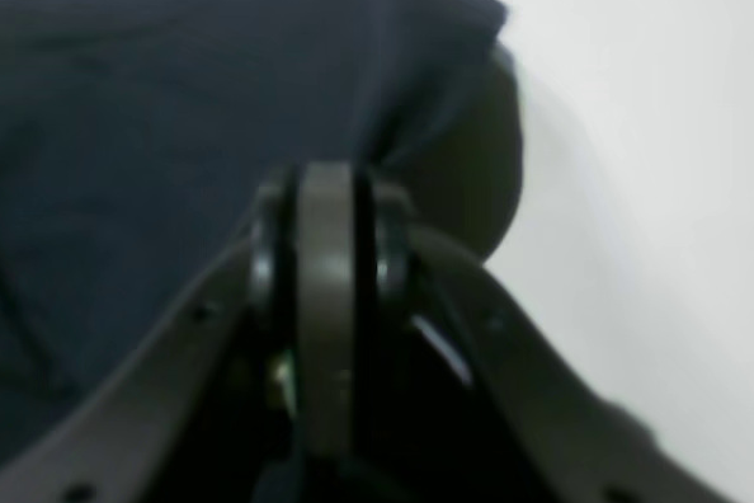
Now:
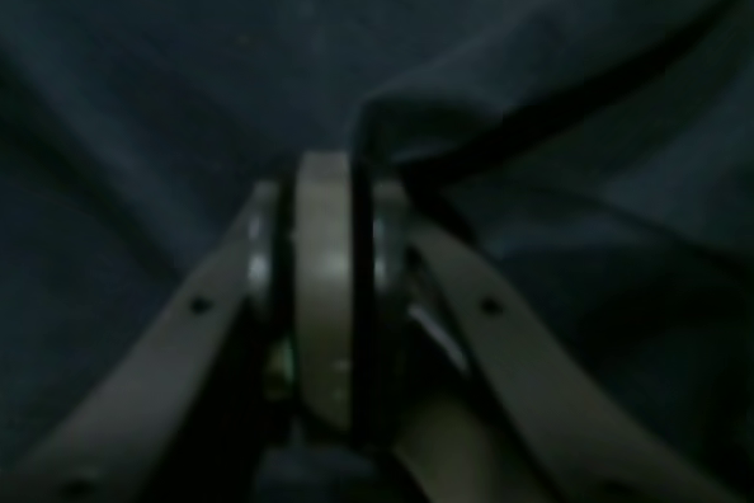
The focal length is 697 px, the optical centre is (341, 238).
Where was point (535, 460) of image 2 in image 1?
on the gripper
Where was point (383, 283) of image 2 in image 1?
on the gripper
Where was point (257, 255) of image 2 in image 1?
on the gripper
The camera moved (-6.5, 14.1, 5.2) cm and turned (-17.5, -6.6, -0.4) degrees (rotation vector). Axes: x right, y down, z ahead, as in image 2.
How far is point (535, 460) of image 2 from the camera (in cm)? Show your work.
Match in image 1: it moves with the camera, so can't triangulate
Depth by eye ~ 6.2 cm
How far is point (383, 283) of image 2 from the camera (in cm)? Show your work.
Match in image 1: it moves with the camera, so can't triangulate
Depth by eye ~ 9.4 cm
